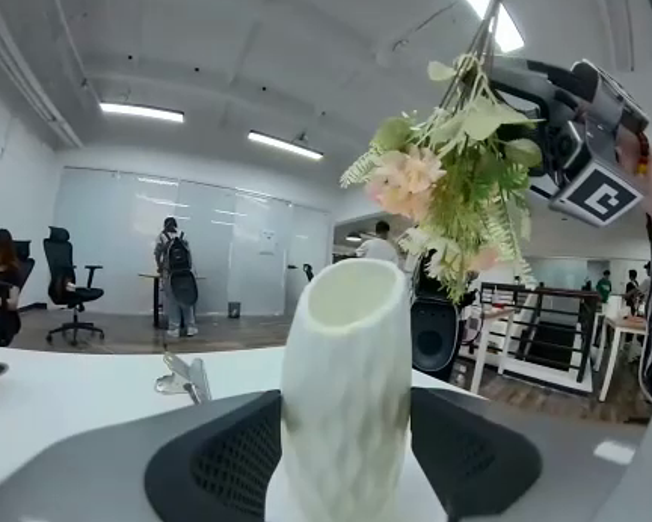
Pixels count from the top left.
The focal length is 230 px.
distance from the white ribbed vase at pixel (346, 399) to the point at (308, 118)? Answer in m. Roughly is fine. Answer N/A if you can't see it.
4.4 m.
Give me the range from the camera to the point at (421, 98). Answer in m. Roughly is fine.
2.9 m.
